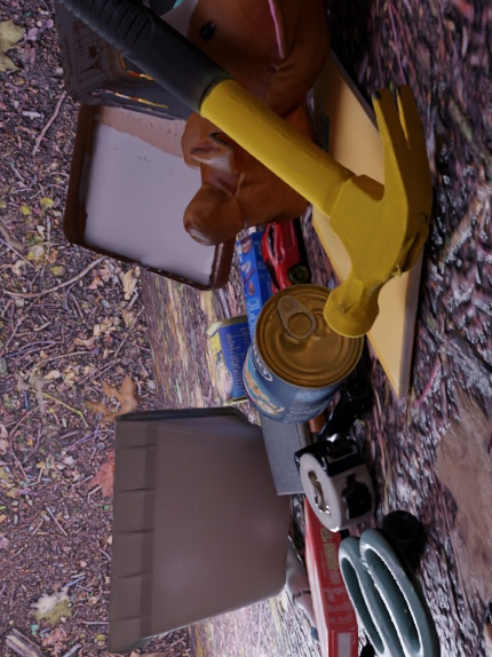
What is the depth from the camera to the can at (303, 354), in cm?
76.6
